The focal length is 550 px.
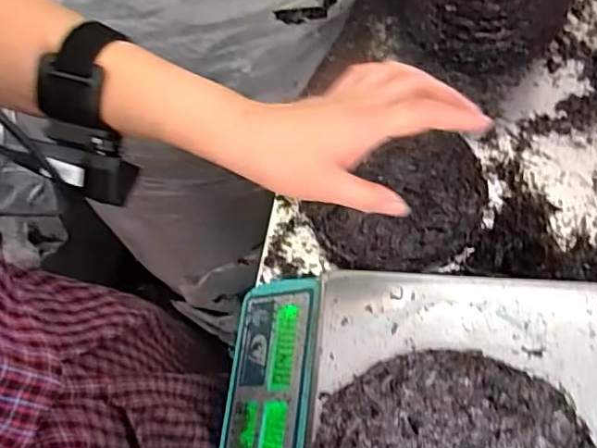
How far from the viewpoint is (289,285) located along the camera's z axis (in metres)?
0.492

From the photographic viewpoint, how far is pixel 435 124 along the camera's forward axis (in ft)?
1.093

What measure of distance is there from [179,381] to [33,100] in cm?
24.1

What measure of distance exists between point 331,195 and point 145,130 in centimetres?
11.6

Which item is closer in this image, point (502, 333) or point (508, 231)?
point (502, 333)

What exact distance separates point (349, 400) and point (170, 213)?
0.617 metres

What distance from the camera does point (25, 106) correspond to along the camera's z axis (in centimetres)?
34.6

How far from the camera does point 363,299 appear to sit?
43.0cm

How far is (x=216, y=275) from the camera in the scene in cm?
106.0

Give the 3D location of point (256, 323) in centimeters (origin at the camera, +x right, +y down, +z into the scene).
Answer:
(-3.5, 9.1, 50.1)

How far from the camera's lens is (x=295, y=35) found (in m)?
0.666

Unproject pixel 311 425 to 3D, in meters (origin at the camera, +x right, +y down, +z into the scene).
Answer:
(0.010, 0.139, 0.374)

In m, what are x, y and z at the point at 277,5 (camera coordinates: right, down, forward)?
(-0.020, -0.241, 0.631)

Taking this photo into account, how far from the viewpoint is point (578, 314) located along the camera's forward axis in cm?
39.8

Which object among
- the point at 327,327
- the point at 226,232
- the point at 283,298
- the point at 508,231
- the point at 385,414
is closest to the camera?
the point at 385,414

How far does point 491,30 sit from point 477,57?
5.1 centimetres

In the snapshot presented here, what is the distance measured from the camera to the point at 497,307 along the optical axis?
1.344 feet

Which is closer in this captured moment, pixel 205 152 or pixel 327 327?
pixel 205 152

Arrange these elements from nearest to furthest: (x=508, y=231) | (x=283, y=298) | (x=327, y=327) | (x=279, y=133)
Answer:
(x=279, y=133) < (x=327, y=327) < (x=283, y=298) < (x=508, y=231)

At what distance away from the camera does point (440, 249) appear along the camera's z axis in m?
0.583

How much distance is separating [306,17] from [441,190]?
25.6cm

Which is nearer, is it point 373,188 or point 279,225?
point 373,188

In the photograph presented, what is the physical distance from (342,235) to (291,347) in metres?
0.169
